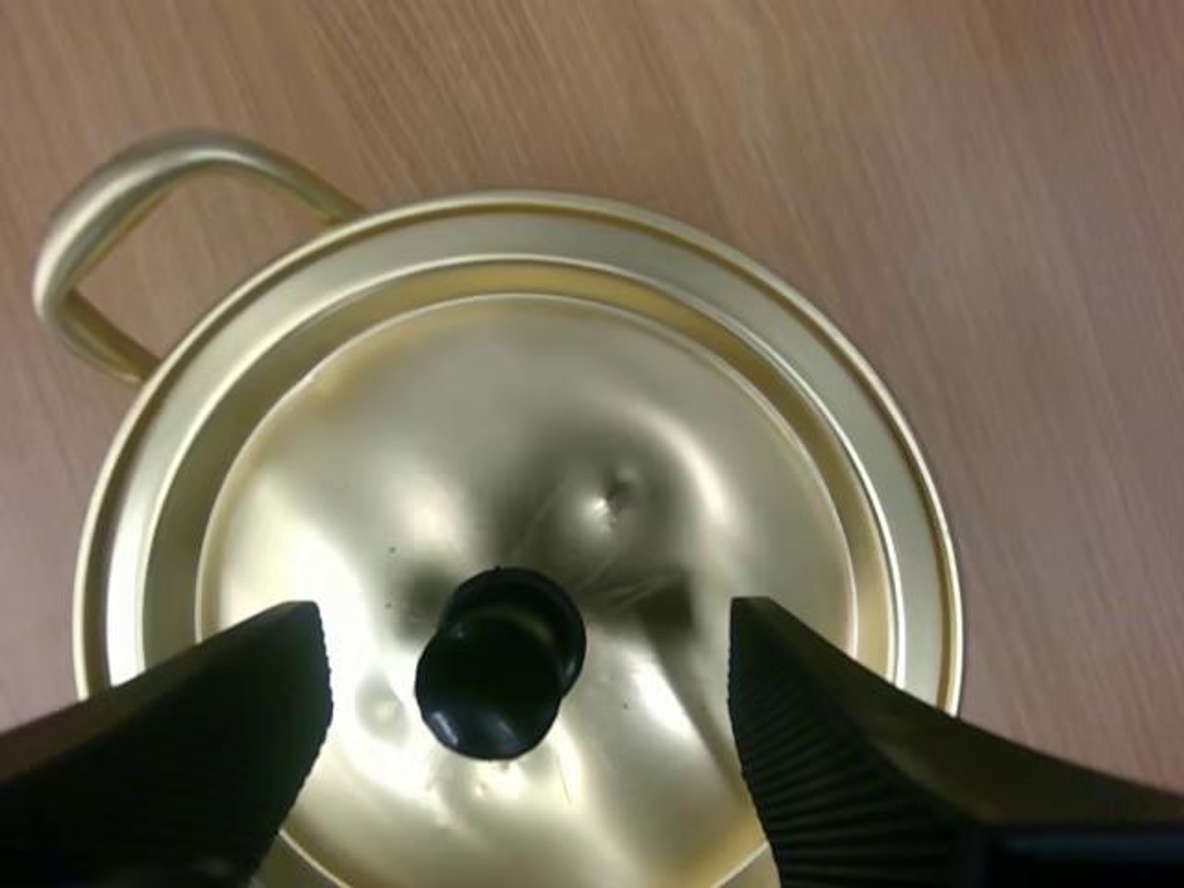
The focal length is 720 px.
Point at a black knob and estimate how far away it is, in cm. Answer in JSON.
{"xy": [504, 657], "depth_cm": 11.7}
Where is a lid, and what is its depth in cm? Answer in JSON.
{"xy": [557, 387], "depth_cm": 14.8}
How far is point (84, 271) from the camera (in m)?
0.210
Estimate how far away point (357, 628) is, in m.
0.153
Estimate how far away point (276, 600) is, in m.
0.153
